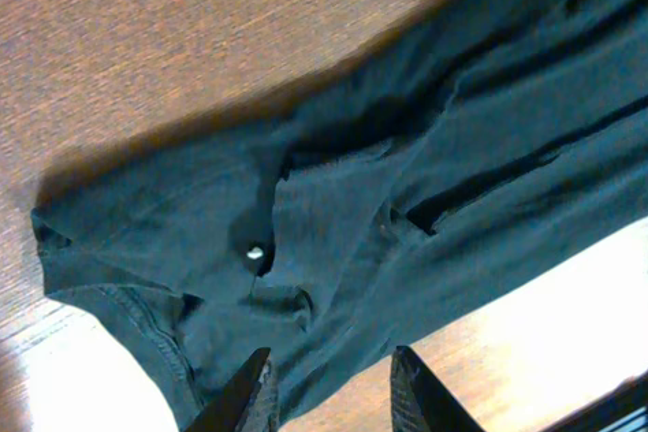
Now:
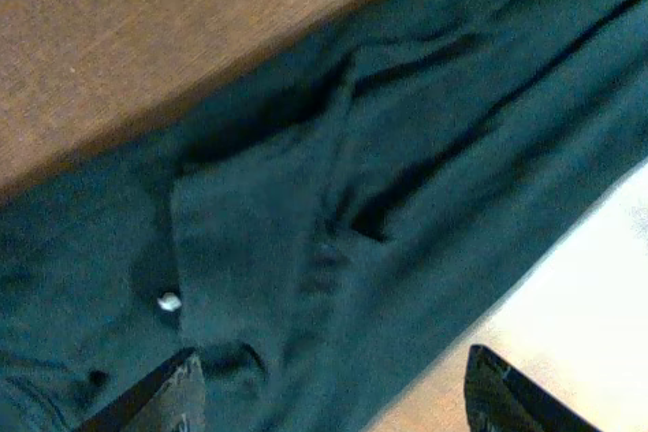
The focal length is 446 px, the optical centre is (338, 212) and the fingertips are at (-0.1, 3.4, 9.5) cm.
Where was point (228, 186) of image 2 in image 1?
[325, 177]
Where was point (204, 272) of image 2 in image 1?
[292, 240]
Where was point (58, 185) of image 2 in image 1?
[188, 152]
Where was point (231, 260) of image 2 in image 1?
[313, 231]
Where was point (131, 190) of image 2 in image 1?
[245, 166]
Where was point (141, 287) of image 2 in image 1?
[237, 240]
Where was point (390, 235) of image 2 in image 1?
[437, 230]
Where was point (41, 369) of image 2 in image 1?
[149, 287]
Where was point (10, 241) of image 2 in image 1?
[146, 192]
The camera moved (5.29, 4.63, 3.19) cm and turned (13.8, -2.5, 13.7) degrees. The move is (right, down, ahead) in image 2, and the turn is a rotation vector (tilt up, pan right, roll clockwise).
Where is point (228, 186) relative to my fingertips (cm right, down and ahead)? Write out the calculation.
Same point in image 1: (325, 177)
Lens distortion: small
Without the rotation = (325, 177) rotated by (-13.8, 2.5, -13.7) degrees = (349, 286)
Shift in x = 349 - 228 = 121 px
Pixels from centre = 349 - 338 = 11 px
Depth = (focal length * move right - pixels from centre * move ahead) / shift = (446 * 5.29 - 11 * 3.19) / 121 = (2359.34 - 35.09) / 121 = 2324.25 / 121 = 19.2 cm
Right of the camera = (x - centre x) * depth / focal length = (228 - 338) * 19.2 / 446 = -4.7 cm
Down from the camera = (y - centre y) * depth / focal length = (186 - 212) * 19.2 / 446 = -1.1 cm
From the fingertips = (right, down, depth) - fingertips = (-4.7, -1.1, 19.2) - (-0.1, 3.4, 9.5) = (-4.6, -4.5, 9.7) cm
Would the fingertips close on that exact spot? no
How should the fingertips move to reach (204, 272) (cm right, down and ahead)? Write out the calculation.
Same point in image 1: (292, 240)
Lens distortion: small
Without the rotation = (292, 240) rotated by (-13.8, 2.5, -13.7) degrees = (331, 359)
Shift in x = 331 - 204 = 127 px
Pixels from centre = 331 - 338 = -7 px
Depth = (focal length * move right - pixels from centre * move ahead) / shift = (446 * 5.29 - (-7) * 3.19) / 127 = (2359.34 - (-22.33)) / 127 = 2381.67 / 127 = 18.8 cm
Right of the camera = (x - centre x) * depth / focal length = (204 - 338) * 18.8 / 446 = -5.6 cm
Down from the camera = (y - centre y) * depth / focal length = (272 - 212) * 18.8 / 446 = 2.5 cm
From the fingertips = (right, down, depth) - fingertips = (-5.6, 2.5, 18.8) - (-0.1, 3.4, 9.5) = (-5.5, -0.9, 9.3) cm
Would the fingertips close on that exact spot? no
